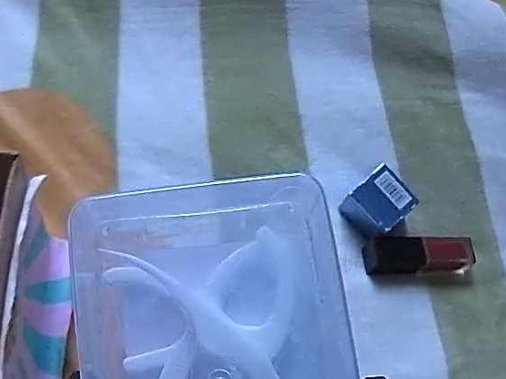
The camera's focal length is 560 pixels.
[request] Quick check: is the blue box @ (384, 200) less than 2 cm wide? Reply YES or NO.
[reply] NO
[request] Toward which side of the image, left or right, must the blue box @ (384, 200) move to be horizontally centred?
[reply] left
